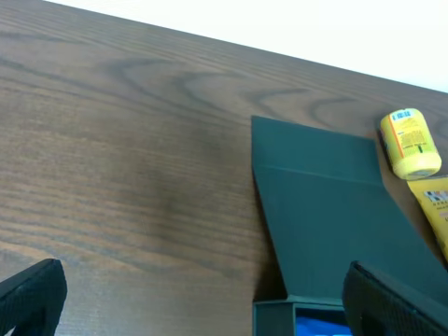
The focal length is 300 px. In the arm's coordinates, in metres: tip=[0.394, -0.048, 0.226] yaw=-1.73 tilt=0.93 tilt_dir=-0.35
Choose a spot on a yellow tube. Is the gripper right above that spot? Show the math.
Yellow tube: at (411, 143)
Where the gripper would land: (141, 301)
Error right in the picture ~ 0.347 m
Error up in the picture ~ 0.207 m
Picture right, in the arm's axes = (cos(yaw), sin(yaw)) = (cos(-1.73), sin(-1.73)) = (-0.159, -0.987)
Picture up, in the arm's axes = (-sin(yaw), cos(yaw)) = (0.987, -0.159)
Move = error right * picture right + error up * picture up = 0.347 * (-0.159, -0.987) + 0.207 * (0.987, -0.159) = (0.149, -0.375) m
Target = tip + move = (0.394, -0.048) + (0.149, -0.375) = (0.543, -0.423) m
Distance to move = sqrt(0.149**2 + (-0.375)**2) = 0.404 m
Lined up (within 0.02 m)? 0.404 >= 0.02, so no
